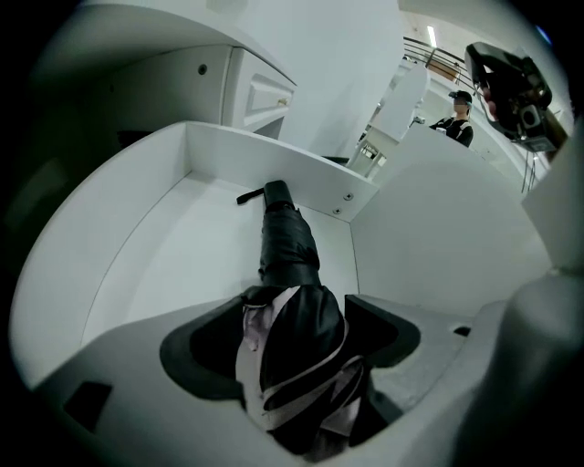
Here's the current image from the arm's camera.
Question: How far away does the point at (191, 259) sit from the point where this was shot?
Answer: Somewhere near 12.0 centimetres.

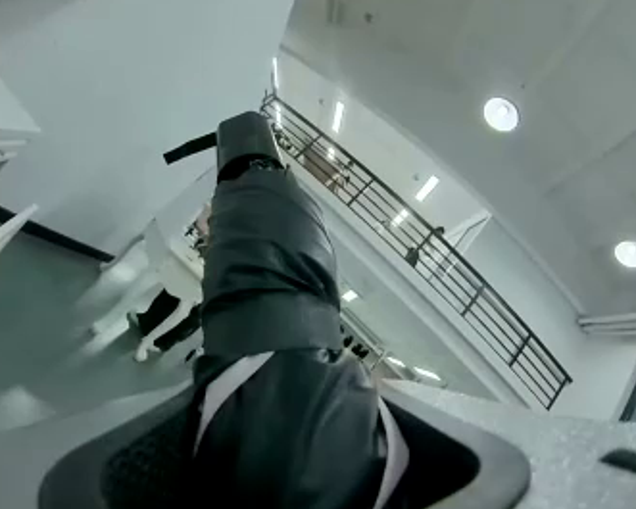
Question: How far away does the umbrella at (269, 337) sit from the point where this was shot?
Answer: Somewhere near 9.8 centimetres.

